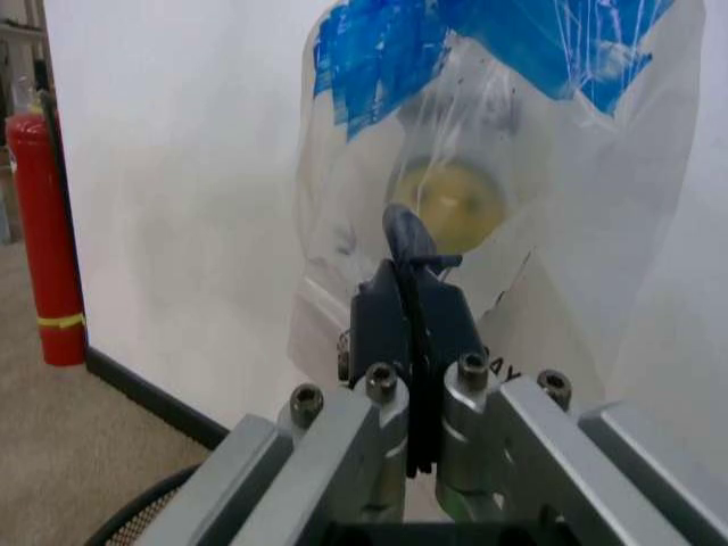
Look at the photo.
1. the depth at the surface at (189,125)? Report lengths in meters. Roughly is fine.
0.58 m
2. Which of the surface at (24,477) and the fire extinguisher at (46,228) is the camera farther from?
the fire extinguisher at (46,228)
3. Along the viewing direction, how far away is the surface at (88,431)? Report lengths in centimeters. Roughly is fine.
71 cm
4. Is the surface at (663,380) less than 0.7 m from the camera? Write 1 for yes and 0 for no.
1
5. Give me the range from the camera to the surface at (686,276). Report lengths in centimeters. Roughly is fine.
34 cm
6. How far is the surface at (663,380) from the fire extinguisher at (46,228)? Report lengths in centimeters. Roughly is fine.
108 cm
